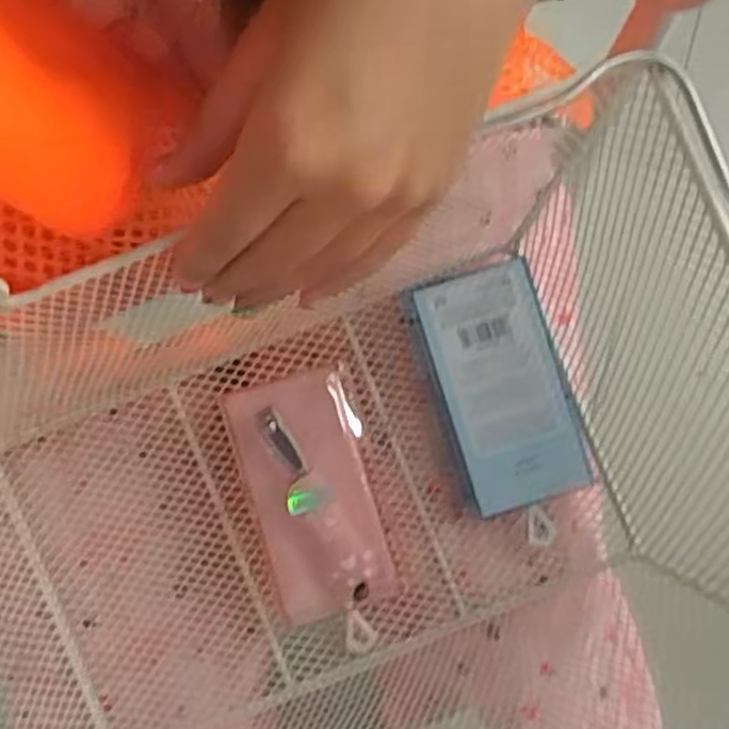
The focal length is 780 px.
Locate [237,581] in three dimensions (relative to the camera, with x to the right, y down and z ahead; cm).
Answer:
(-6.7, 11.4, 40.8)

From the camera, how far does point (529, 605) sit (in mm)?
407

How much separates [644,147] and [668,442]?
13.7cm

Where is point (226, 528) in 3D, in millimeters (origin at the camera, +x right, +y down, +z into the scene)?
(-72, 86, 408)

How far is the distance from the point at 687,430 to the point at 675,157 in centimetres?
12.3

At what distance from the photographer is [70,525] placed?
0.41 m

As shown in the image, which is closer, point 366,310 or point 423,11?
point 423,11

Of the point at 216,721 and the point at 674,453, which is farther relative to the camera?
the point at 216,721

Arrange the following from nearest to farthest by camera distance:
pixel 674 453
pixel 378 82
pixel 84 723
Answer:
pixel 378 82 < pixel 674 453 < pixel 84 723

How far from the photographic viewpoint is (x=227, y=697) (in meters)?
0.41

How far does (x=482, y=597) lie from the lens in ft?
1.34

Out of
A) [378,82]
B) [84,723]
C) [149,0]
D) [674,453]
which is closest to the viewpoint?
[378,82]

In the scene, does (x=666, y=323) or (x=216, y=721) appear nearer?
(x=666, y=323)

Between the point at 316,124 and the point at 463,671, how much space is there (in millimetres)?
317

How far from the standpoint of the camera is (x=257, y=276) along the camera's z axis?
251 mm

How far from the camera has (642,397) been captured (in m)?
0.36

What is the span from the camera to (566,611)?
40.9cm

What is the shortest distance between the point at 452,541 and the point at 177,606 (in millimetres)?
150

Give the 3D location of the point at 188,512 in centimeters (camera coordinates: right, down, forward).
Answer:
(-9.3, 7.8, 41.0)

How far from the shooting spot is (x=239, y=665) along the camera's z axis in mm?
414

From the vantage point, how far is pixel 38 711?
1.225 feet

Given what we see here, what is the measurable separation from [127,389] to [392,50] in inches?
10.01

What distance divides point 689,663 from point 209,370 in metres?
0.31
